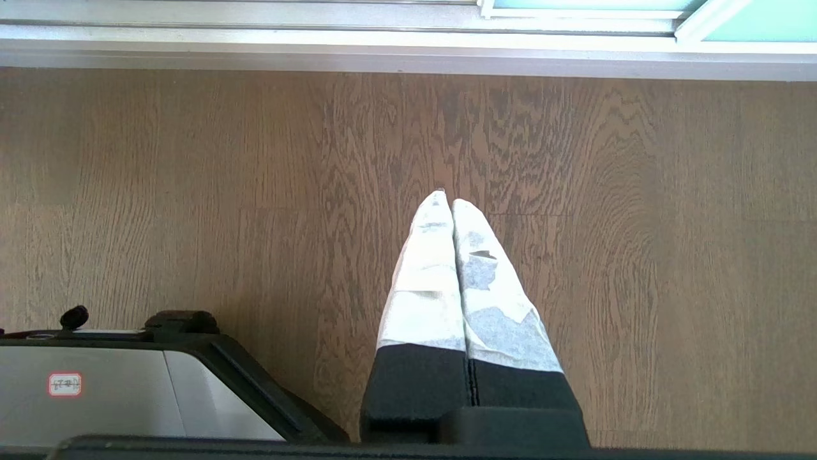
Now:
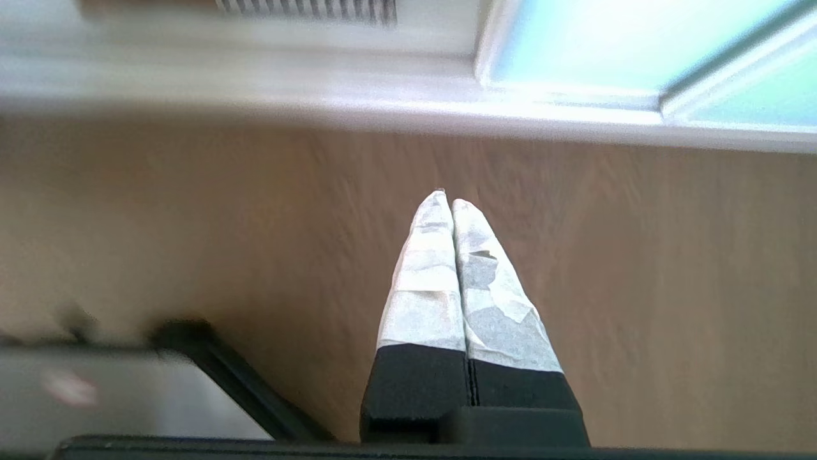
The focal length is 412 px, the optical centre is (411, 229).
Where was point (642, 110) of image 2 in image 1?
[655, 37]
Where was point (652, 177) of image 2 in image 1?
[666, 112]
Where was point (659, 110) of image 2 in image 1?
[673, 35]
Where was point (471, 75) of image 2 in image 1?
[473, 4]
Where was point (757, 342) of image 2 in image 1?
[780, 281]
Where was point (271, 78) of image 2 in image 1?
[266, 15]
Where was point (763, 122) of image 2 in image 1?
[787, 42]
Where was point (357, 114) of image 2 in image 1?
[356, 53]
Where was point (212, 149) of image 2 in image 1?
[208, 97]
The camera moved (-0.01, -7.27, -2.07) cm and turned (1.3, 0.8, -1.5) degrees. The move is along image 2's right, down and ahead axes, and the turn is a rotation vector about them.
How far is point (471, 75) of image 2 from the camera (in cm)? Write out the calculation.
Same point in image 1: (473, 4)
Lens distortion: small
Without the rotation = (473, 4) rotated by (-1.3, -0.8, 1.5) degrees = (472, 18)
Disparity in y = 18 − 75 = -57 px
Pixels from centre = 18 − 229 = -211 px
Depth = (focal length × move down − pixels from centre × move ahead) / disparity = (412 × (-7.27) − (-211) × (-2.07)) / (-57) = (-2995.24 − 436.77) / (-57) = -3432.01 / (-57) = 60.2 cm
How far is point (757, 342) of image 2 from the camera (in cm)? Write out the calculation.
Same point in image 1: (780, 281)
Lens distortion: small
Without the rotation = (780, 281) rotated by (-1.3, -0.8, 1.5) degrees = (769, 299)
Disparity in y = 299 − 342 = -43 px
Pixels from centre = 299 − 229 = 70 px
Depth = (focal length × move down − pixels from centre × move ahead) / disparity = (412 × (-7.27) − 70 × (-2.07)) / (-43) = (-2995.24 − (-144.9)) / (-43) = -2850.34 / (-43) = 66.3 cm
